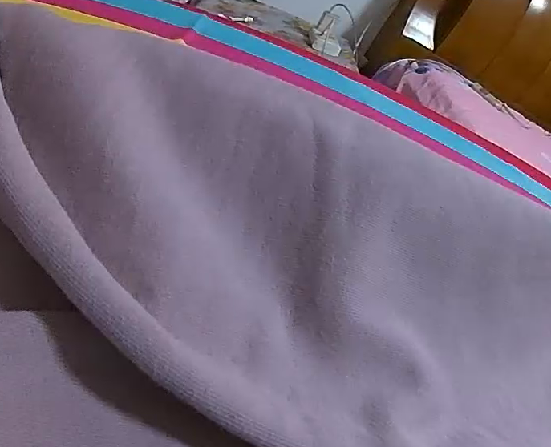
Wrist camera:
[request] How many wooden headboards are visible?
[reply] Just one.
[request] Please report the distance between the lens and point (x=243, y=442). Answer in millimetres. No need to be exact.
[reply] 123 mm from the camera.
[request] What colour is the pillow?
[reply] The pillow is pink.
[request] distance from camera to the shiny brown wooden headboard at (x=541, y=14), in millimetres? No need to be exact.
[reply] I'd say 1301 mm.
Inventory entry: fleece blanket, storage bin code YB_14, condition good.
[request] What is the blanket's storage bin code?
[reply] The storage bin code is YB_14.
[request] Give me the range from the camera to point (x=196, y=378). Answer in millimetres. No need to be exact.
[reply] Maybe 120 mm.
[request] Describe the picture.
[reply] A large mauve blanket with a bright striped edge fills most of the view, with a pink pillow and a shiny brown wooden headboard behind it.
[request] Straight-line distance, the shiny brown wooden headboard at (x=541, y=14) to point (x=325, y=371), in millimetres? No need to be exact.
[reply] Roughly 1570 mm in a straight line.
